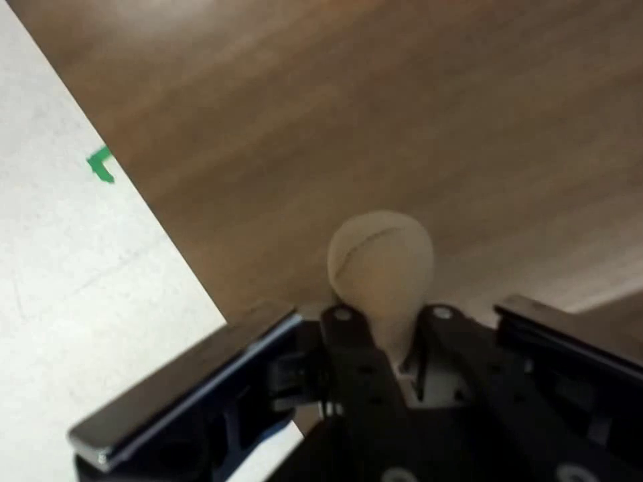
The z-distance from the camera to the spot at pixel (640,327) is 10.5 inches.
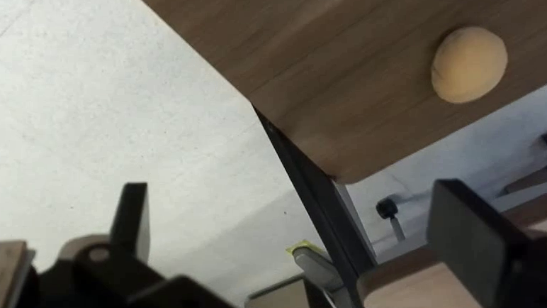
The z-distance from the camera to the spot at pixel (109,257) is 4.3 inches.
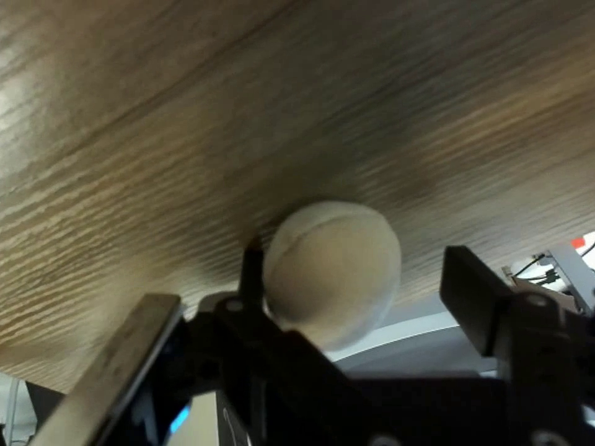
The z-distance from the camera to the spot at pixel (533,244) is 7.3 inches.
